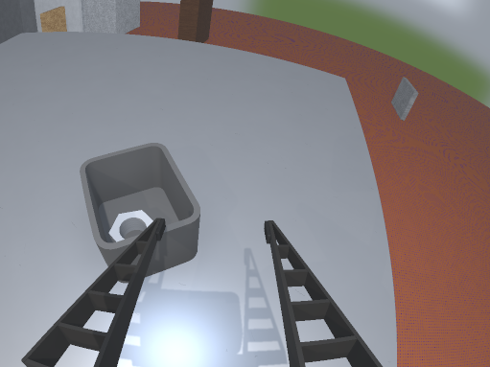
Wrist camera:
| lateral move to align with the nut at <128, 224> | left: 3.3 inches |
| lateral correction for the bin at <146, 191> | left |
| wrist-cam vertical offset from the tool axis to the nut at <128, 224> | down: 1.4 inches |
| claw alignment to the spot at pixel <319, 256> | right: 4.0 inches and down: 3.0 inches |
